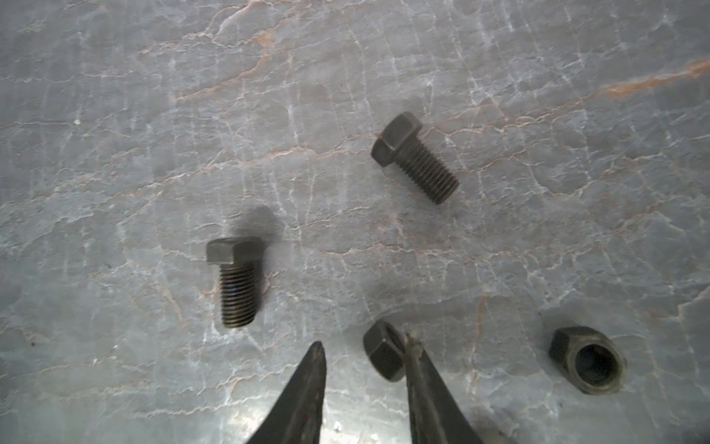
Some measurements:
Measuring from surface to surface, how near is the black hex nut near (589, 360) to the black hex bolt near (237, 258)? 5.2 inches
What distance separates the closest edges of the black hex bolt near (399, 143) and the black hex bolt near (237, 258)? 2.6 inches
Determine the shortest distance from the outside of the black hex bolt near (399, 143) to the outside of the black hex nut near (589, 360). 2.7 inches
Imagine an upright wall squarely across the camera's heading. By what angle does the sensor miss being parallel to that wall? 78 degrees
